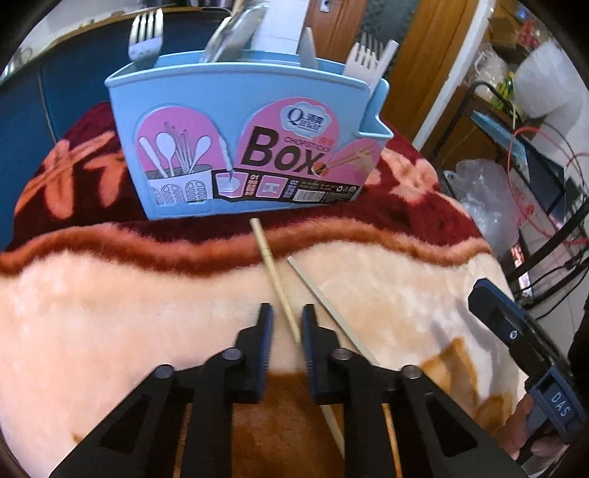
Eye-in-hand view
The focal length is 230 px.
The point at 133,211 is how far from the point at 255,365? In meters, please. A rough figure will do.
Roughly 0.16 m.
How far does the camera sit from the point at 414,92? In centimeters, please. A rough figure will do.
92 cm from the camera.
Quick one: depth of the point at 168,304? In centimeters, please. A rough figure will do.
It's roughly 11 cm from the lens.
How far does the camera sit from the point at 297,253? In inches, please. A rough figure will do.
I'd estimate 6 in.
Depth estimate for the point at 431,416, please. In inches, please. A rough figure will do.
Roughly 2 in from the viewpoint.
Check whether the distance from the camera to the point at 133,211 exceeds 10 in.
Nope.
